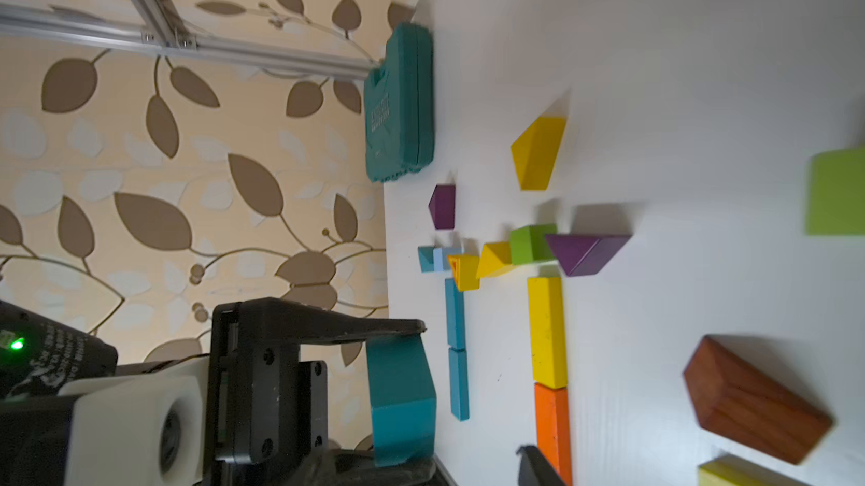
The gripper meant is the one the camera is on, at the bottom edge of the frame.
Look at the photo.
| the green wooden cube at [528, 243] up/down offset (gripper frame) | 24 mm down |
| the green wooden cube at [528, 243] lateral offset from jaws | 89 mm to the right |
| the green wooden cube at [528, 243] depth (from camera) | 294 mm |
